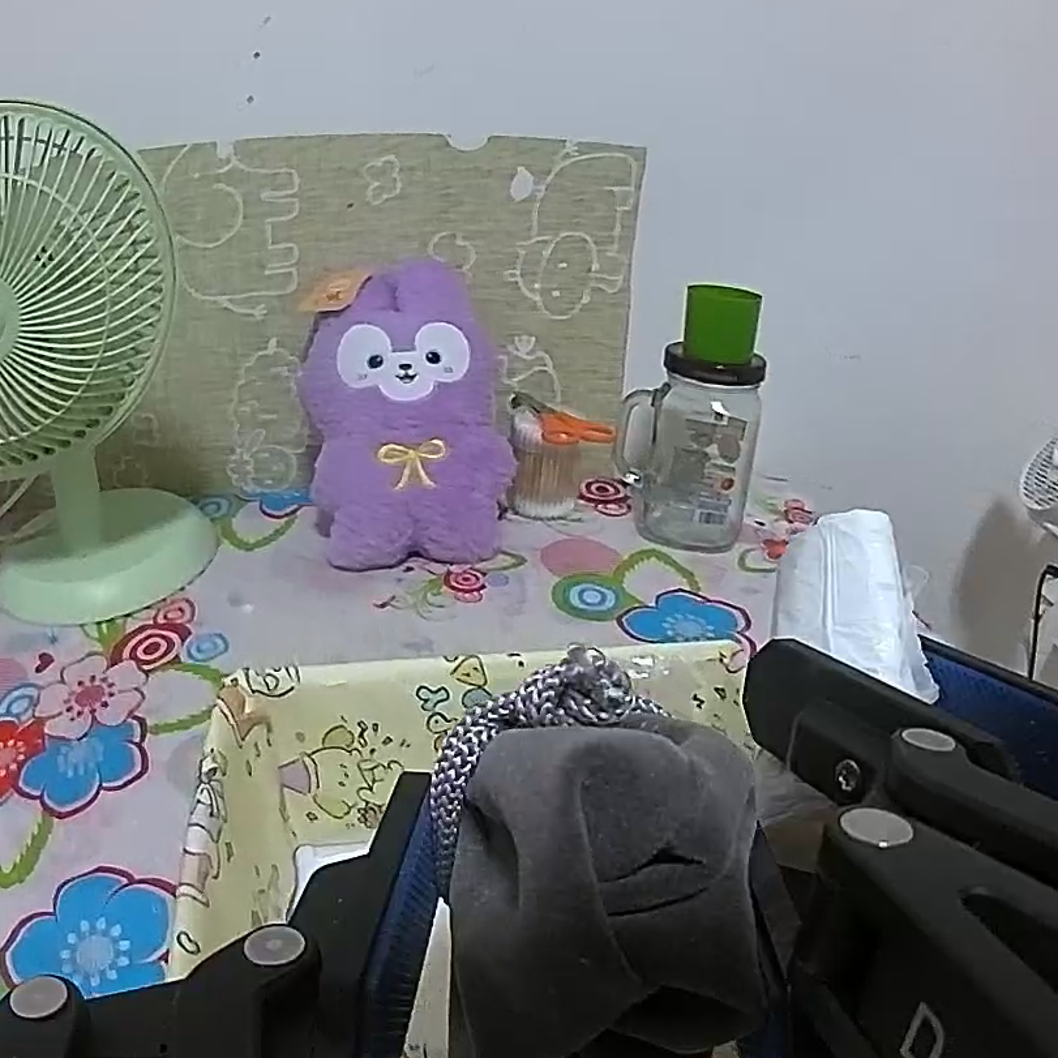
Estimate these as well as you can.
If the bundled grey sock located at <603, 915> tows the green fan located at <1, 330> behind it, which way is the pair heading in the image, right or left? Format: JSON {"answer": "right"}
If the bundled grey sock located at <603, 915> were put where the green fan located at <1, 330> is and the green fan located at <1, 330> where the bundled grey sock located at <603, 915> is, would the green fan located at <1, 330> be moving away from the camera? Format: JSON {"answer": "no"}
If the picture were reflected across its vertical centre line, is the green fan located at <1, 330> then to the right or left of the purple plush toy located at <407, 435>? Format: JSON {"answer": "right"}
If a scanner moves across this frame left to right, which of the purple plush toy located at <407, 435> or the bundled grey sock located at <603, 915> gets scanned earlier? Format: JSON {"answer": "the purple plush toy"}
